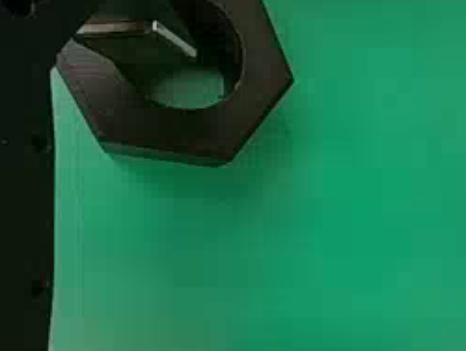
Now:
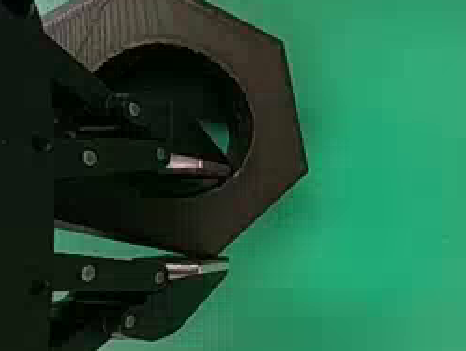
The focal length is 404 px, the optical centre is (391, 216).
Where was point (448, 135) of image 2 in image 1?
[420, 132]
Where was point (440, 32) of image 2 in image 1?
[404, 42]
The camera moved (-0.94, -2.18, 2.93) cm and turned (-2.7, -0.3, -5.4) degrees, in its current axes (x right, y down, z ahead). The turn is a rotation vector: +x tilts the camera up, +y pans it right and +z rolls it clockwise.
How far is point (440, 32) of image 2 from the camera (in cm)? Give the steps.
In image 1: (404, 42)
Lens distortion: small
With the camera's turn undone = (404, 42) rotated by (2.7, 0.3, 5.4) degrees = (424, 21)
Parallax in x = 424 - 440 = -16 px
Pixels from centre = 424 - 391 = 33 px
Depth = (focal length * move right - pixels from centre * move ahead) / parallax = (404 * (-0.94) - 33 * 2.93) / (-16) = (-379.76 - 96.69) / (-16) = -476.45 / (-16) = 29.8 cm
